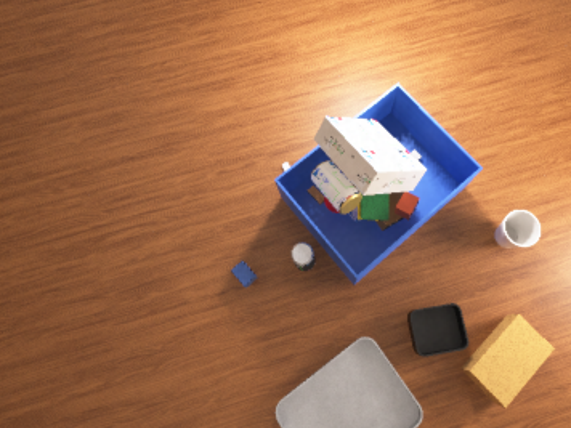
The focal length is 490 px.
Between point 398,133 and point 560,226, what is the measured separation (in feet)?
1.619

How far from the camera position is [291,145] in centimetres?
137.8

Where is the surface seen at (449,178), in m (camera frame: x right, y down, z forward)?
(0.453, -0.097, 1.311)

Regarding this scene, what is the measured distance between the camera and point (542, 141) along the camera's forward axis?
1.310 metres

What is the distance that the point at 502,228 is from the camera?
117.0cm

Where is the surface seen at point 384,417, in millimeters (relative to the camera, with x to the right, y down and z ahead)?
(238, 467, 1209)

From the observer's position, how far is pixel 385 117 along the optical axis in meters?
1.366

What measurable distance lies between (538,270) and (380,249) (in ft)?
1.331

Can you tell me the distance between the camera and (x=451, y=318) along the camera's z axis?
1238 mm

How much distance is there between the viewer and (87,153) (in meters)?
1.429

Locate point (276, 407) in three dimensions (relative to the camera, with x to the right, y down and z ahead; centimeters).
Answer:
(-1.1, 43.5, 120.9)

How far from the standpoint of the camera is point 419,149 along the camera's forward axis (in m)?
1.336

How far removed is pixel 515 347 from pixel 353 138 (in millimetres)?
604

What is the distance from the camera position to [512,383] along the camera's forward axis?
3.672 ft

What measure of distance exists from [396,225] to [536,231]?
0.342 m

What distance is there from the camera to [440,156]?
1287 mm
